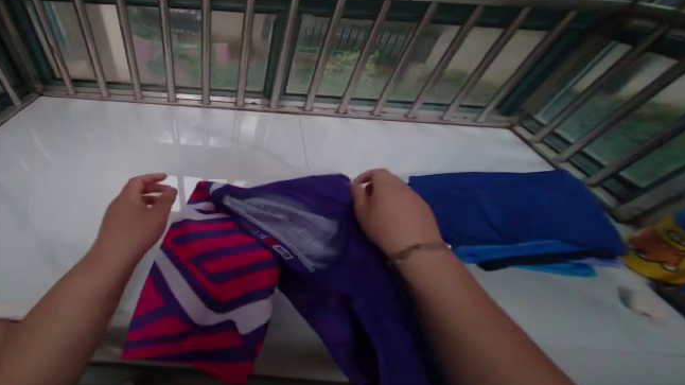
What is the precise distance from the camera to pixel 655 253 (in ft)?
2.521

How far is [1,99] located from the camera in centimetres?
59.3

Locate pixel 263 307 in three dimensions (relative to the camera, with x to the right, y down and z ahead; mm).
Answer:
(-94, 170, 410)

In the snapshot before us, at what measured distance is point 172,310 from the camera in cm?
38.3

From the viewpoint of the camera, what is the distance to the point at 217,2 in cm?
62.3

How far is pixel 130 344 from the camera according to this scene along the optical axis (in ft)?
1.205

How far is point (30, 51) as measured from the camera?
605 mm

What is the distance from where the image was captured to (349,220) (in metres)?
0.477

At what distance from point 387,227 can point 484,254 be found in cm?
31.2

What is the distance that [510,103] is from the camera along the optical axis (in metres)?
1.149

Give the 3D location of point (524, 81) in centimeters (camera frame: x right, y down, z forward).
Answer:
(50.8, -43.2, 108.7)

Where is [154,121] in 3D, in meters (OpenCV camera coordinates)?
(-0.569, -0.276, 0.883)

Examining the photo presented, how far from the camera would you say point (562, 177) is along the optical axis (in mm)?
675

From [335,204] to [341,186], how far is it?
0.038 metres

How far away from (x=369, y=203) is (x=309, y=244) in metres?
0.103

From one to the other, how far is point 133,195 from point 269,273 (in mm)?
210
